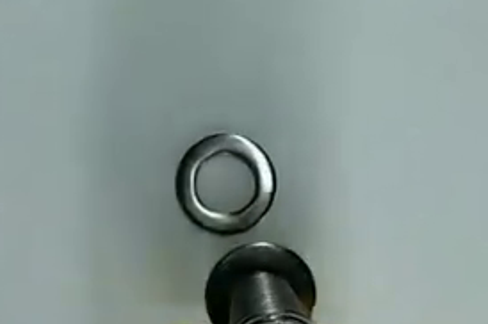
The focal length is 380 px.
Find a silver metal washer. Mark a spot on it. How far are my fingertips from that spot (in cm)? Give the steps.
Where the fingertips would meet: at (261, 318), depth ≈ 12.8 cm
Silver metal washer: at (221, 145), depth ≈ 14.5 cm
Ahead = object depth - fingertip depth = 14.5 - 12.8 = 1.7 cm
Right of the fingertips ≈ -1.4 cm
Down from the fingertips ≈ -6.3 cm
Total distance = √(ahead² + right² + down²) = √(1.7² + (-1.4)² + (-6.3)²) = 6.7 cm
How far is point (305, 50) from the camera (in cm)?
14.9
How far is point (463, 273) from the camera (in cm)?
13.7
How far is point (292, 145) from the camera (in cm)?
14.5
